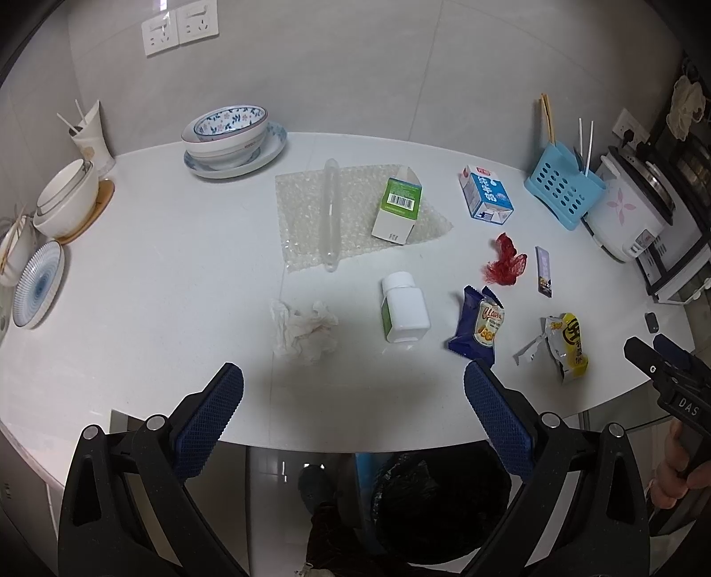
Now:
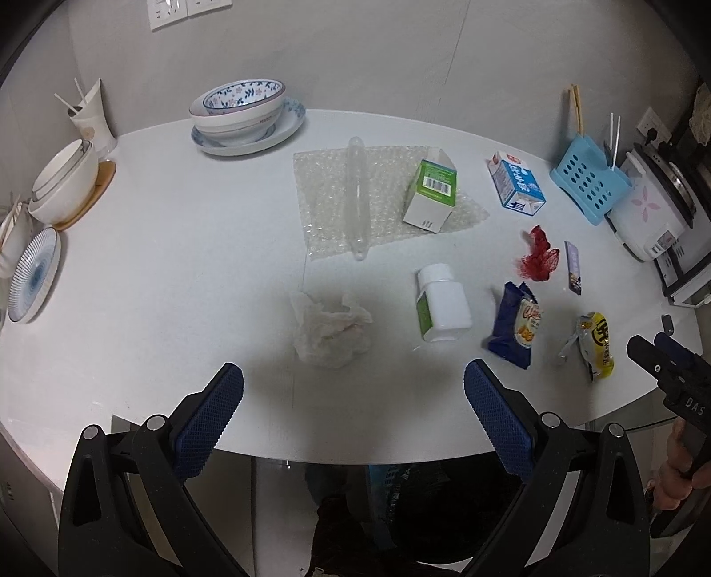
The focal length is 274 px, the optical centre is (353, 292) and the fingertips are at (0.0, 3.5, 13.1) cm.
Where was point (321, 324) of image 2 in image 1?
[293, 327]
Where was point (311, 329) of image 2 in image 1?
[285, 331]
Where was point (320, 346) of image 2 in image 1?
[293, 346]
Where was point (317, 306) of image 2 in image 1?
[291, 312]
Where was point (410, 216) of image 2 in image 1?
[377, 230]
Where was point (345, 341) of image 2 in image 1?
[315, 342]
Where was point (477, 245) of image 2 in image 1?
[442, 254]
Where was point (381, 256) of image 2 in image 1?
[351, 267]
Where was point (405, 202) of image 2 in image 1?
[374, 218]
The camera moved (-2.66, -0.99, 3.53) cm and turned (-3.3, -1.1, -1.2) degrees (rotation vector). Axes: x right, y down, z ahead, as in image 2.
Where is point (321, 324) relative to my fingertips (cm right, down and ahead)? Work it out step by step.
Match in image 1: (293, 327)
Lens distortion: small
With the camera's turn undone = (293, 327) rotated by (3.3, 1.1, 1.2) degrees = (298, 310)
Shift in x = 298 − 321 = -23 px
Pixels from centre = 298 − 353 = -55 px
Depth = (focal length × move right − pixels from centre × move ahead) / shift = (274 × (-2.66) − (-55) × 3.53) / (-23) = (-728.84 − (-194.15)) / (-23) = -534.69 / (-23) = 23.2 cm
Right of the camera = (x − centre x) × depth / focal length = (321 − 353) × 23.2 / 274 = -2.7 cm
Down from the camera = (y − centre y) × depth / focal length = (324 − 292) × 23.2 / 274 = 2.7 cm
From the fingertips = (right, down, depth) − fingertips = (-2.7, 2.7, 23.2) − (0.0, 3.5, 13.1) = (-2.7, -0.8, 10.1) cm
Between the fingers? no
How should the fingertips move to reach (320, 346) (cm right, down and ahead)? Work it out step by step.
Match in image 1: (293, 346)
Lens distortion: too large to triangulate
Estimated depth ≈ 22.5 cm
Right of the camera ≈ -2.7 cm
Down from the camera ≈ 4.6 cm
From the fingertips = (right, down, depth) − fingertips = (-2.7, 4.6, 22.5) − (0.0, 3.5, 13.1) = (-2.7, 1.1, 9.4) cm
Between the fingers? no
